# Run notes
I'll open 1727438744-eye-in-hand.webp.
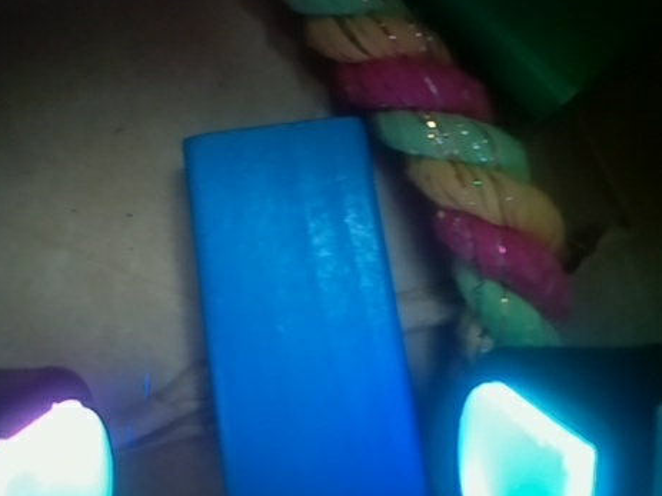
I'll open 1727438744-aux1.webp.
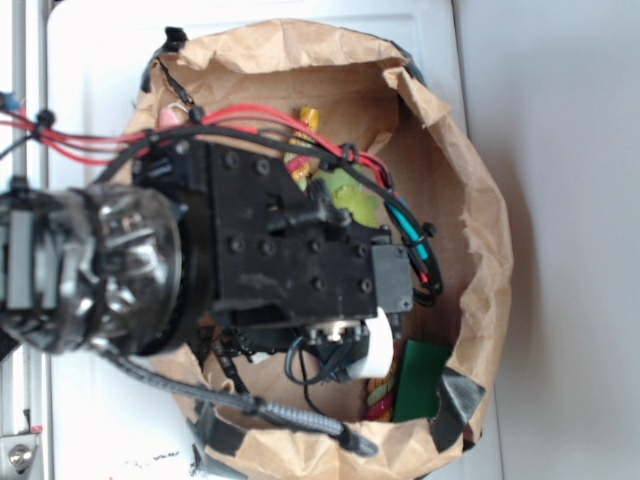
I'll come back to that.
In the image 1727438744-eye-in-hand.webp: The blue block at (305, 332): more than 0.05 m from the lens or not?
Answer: Yes.
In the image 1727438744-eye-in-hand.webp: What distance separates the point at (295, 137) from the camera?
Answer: 0.076 m.
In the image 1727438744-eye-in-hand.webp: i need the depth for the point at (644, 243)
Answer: 0.102 m.
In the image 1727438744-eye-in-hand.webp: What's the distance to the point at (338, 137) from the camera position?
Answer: 0.078 m.
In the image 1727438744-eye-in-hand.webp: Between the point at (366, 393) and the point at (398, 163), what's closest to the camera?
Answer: The point at (366, 393).
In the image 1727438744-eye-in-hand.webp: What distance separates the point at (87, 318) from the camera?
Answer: 0.083 m.
